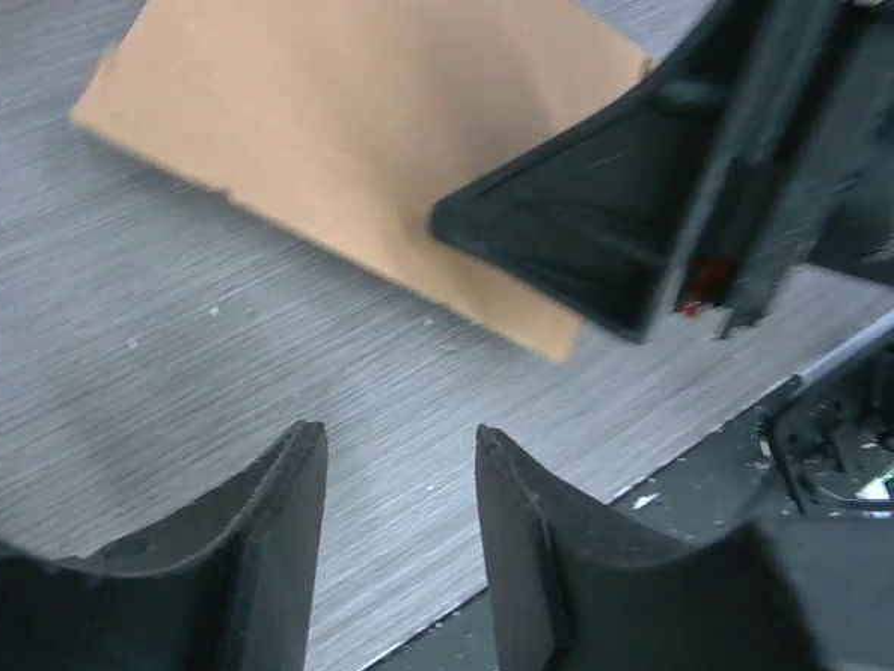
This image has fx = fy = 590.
1. Side offset from my fingertips to the cardboard sheet at pixel (336,113)?
(1) 2.3 centimetres right
(2) 2.3 centimetres left
(2) 2.3 centimetres left
2. How far does the camera sit from the cardboard sheet at pixel (336,113)?
(1) 11.6 centimetres
(2) 21.3 centimetres
(2) 21.3 centimetres
